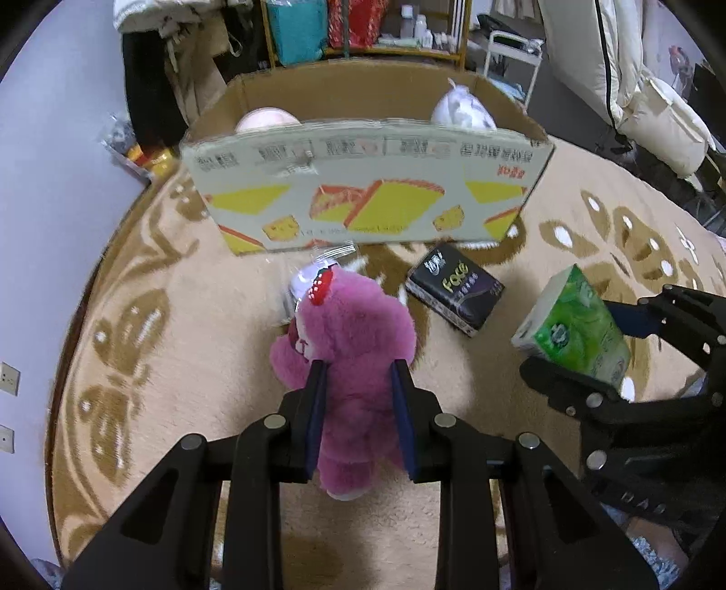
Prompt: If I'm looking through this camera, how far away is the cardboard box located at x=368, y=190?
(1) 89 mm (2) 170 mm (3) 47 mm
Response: (2)

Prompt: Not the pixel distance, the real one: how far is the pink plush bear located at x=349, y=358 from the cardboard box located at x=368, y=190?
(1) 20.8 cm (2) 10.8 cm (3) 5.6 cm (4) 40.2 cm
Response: (2)

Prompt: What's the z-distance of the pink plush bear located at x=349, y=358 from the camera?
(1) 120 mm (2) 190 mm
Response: (1)

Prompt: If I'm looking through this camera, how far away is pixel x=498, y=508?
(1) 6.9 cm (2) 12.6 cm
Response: (2)

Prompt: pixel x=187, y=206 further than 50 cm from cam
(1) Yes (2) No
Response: (2)

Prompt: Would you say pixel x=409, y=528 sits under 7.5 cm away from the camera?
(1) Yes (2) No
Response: (2)

